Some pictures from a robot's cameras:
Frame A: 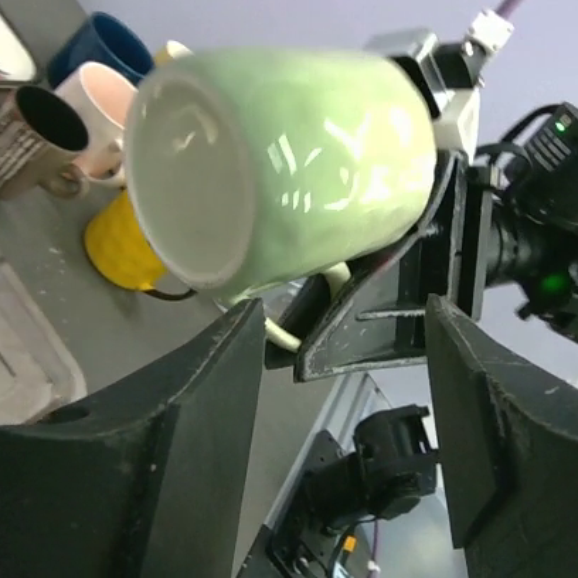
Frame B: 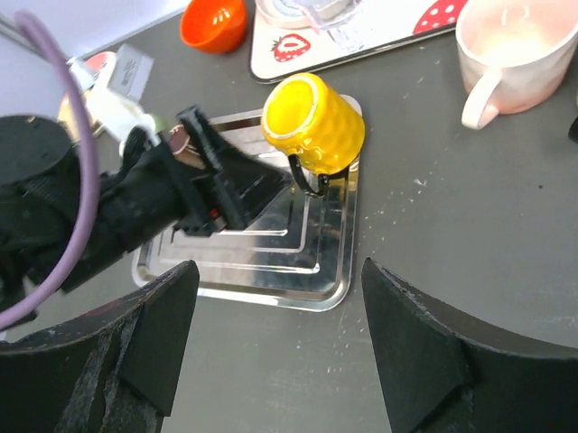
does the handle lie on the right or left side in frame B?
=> right
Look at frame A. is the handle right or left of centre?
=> left
